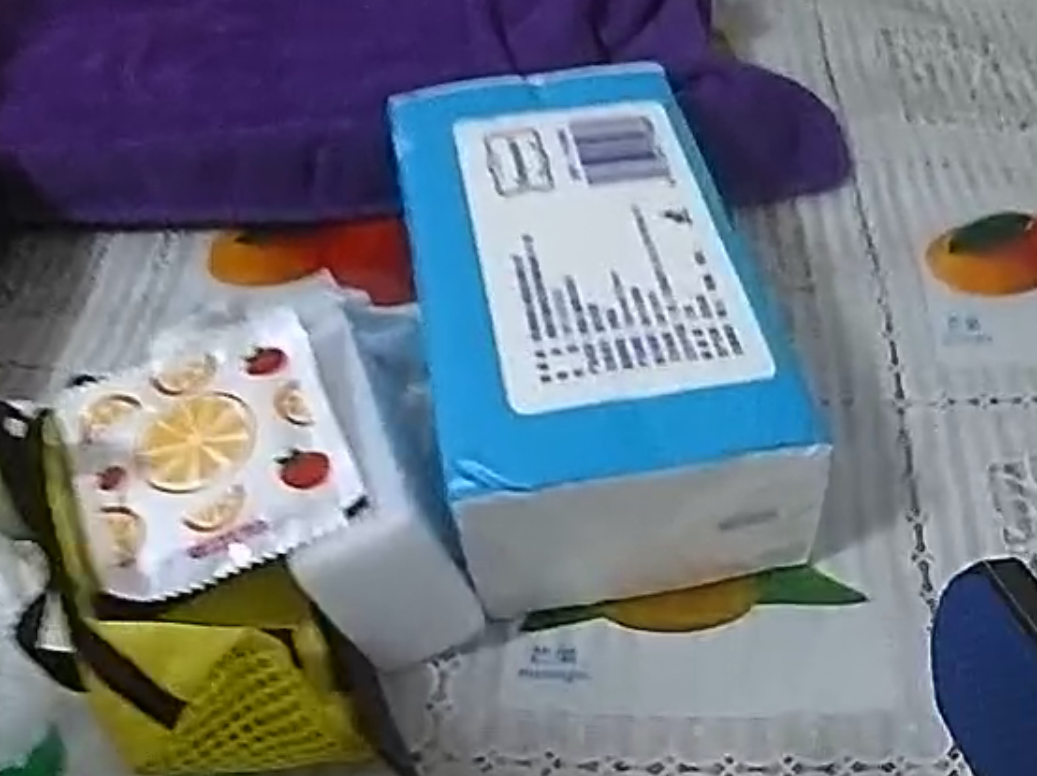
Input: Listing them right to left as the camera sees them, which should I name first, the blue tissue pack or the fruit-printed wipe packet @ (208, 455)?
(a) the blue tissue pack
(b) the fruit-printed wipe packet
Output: (a)
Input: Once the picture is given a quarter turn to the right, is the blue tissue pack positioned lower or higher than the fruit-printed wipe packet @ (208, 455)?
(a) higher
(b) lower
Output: (b)
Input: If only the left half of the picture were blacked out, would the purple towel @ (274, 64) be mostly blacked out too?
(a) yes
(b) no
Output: (a)
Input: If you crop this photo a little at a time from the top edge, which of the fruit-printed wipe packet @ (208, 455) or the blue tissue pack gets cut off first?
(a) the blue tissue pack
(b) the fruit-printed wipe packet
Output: (a)
